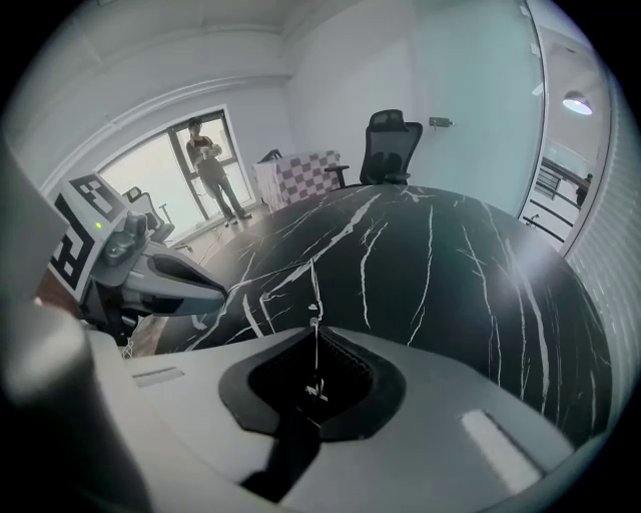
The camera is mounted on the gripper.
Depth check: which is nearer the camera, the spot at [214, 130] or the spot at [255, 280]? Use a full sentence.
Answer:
Comparing the spot at [214, 130] with the spot at [255, 280], the nearer to the camera is the spot at [255, 280].
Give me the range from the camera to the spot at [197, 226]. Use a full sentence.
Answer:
By my estimate, the spot at [197, 226] is 2.16 m from the camera.
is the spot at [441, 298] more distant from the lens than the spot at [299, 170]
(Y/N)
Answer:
N.
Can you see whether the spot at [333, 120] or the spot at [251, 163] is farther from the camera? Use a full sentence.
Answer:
Of the spot at [333, 120] and the spot at [251, 163], the one sitting further away is the spot at [251, 163].
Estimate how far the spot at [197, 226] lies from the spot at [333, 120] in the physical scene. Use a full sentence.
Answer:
The Euclidean distance from the spot at [333, 120] to the spot at [197, 226] measures 2.69 m.
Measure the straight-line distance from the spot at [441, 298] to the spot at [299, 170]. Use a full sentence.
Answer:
The estimated distance from the spot at [299, 170] to the spot at [441, 298] is 1.29 m.
